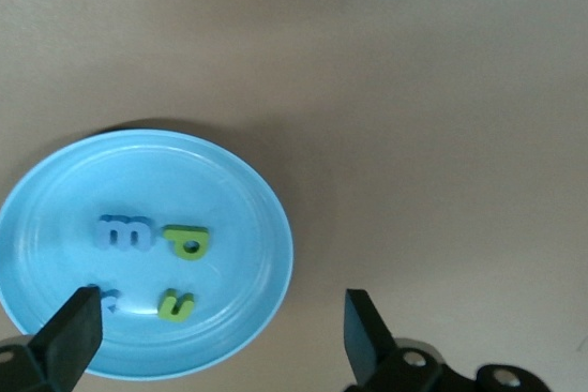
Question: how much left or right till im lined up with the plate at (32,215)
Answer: 13.3 centimeters to the left.

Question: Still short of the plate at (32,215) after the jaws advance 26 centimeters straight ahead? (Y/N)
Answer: N

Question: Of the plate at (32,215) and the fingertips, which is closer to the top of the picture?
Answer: The plate at (32,215).

